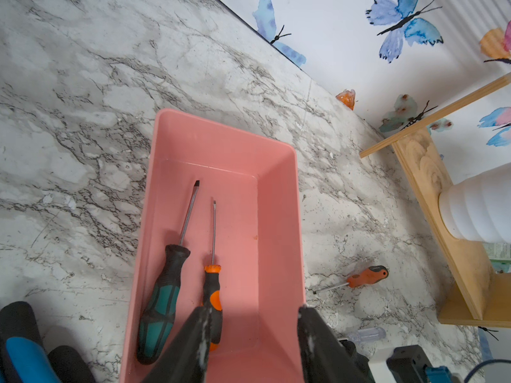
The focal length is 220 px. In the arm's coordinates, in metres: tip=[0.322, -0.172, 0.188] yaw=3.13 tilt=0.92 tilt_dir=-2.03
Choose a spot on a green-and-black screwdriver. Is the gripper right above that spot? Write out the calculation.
Green-and-black screwdriver: at (160, 304)
Spot straight below the gripper: (181, 293)
Gap right in the image ≈ -0.020 m
Gap up in the image ≈ -0.008 m
Image right, in the arm's axes = (cos(yaw), sin(yaw)) = (cos(3.13), sin(3.13)) = (-1.000, 0.012)
Image up, in the arm's axes = (-sin(yaw), cos(yaw)) = (-0.012, -1.000)
Move = gap right × image right + gap up × image up = -0.020 × (-1.000, 0.012) + (-0.008) × (-0.012, -1.000) = (0.020, 0.008) m
Goal = tip + move = (0.322, -0.172) + (0.020, 0.008) = (0.342, -0.164) m
Distance to move = √(0.020² + 0.008²) = 0.022 m
Lined up (within 0.02 m)? 0.022 ≥ 0.02, so no
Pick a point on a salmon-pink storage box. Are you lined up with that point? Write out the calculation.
Salmon-pink storage box: at (279, 232)
Spot straight below the gripper: (181, 293)
Gap right in the image ≈ 0.101 m
Gap up in the image ≈ 0.062 m
Image right, in the arm's axes = (cos(yaw), sin(yaw)) = (cos(3.13), sin(3.13)) = (-1.000, 0.012)
Image up, in the arm's axes = (-sin(yaw), cos(yaw)) = (-0.012, -1.000)
Move = gap right × image right + gap up × image up = 0.101 × (-1.000, 0.012) + 0.062 × (-0.012, -1.000) = (-0.102, -0.061) m
Goal = tip + move = (0.322, -0.172) + (-0.102, -0.061) = (0.220, -0.233) m
Distance to move = √((-0.102)² + (-0.061)²) = 0.119 m
Lined up (within 0.02 m)? 0.119 ≥ 0.02, so no
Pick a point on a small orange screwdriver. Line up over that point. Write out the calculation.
Small orange screwdriver: at (366, 275)
Spot straight below the gripper: (181, 293)
Gap right in the image ≈ 0.297 m
Gap up in the image ≈ 0.014 m
Image right, in the arm's axes = (cos(yaw), sin(yaw)) = (cos(3.13), sin(3.13)) = (-1.000, 0.012)
Image up, in the arm's axes = (-sin(yaw), cos(yaw)) = (-0.012, -1.000)
Move = gap right × image right + gap up × image up = 0.297 × (-1.000, 0.012) + 0.014 × (-0.012, -1.000) = (-0.297, -0.010) m
Goal = tip + move = (0.322, -0.172) + (-0.297, -0.010) = (0.025, -0.182) m
Distance to move = √((-0.297)² + (-0.010)²) = 0.297 m
Lined up before the move (within 0.02 m)? 0.297 ≥ 0.02, so no
